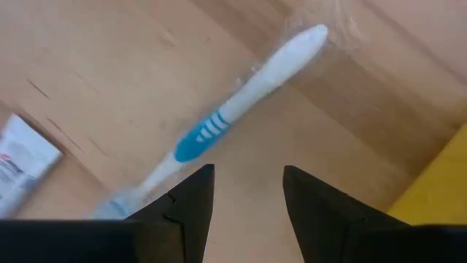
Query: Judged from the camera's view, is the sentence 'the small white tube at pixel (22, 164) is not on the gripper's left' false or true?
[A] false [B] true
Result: A
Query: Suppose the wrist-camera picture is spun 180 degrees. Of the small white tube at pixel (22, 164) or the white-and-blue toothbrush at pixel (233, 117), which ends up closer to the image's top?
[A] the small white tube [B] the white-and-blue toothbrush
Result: A
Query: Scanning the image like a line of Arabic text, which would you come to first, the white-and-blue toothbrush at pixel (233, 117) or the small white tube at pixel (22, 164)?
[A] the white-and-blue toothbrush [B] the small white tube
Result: A
